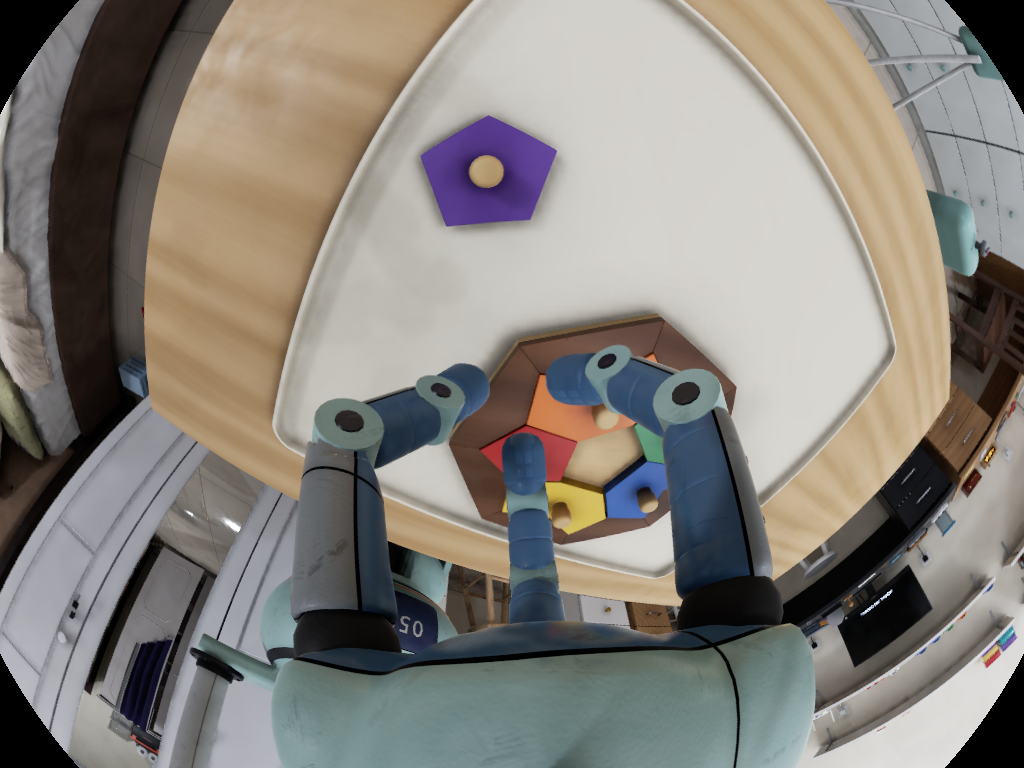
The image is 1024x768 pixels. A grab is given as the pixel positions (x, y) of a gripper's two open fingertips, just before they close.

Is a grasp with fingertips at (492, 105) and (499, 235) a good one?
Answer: Yes

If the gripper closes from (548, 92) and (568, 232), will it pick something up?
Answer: No

